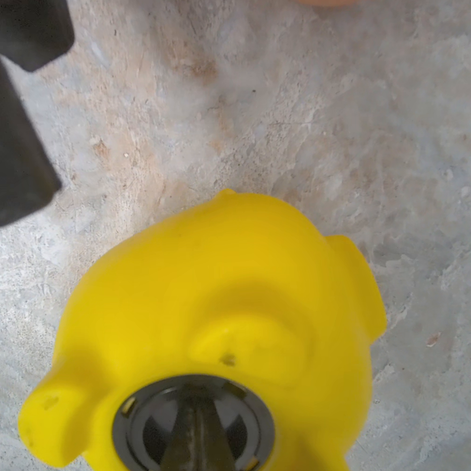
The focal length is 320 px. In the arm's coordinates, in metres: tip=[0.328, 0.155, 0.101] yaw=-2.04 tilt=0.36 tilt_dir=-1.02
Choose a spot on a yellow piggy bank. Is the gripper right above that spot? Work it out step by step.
Yellow piggy bank: pixel (231, 300)
Where the gripper would land: (165, 301)
Gap right in the picture ≈ 0.006 m
Gap up in the picture ≈ 0.038 m
Picture right, in the arm's axes = (cos(yaw), sin(yaw)) = (cos(-2.04), sin(-2.04)) = (-0.452, -0.892)
Picture up, in the arm's axes = (-sin(yaw), cos(yaw)) = (0.892, -0.452)
Move = gap right × picture right + gap up × picture up = 0.006 × (-0.452, -0.892) + 0.038 × (0.892, -0.452) = (0.031, -0.023) m
New position = tip + move = (0.328, 0.155) + (0.031, -0.023) = (0.359, 0.132) m
Length of the move = √(0.031² + (-0.023)²) = 0.039 m
Lined up (within 0.02 m)? 0.039 ≥ 0.02, so no
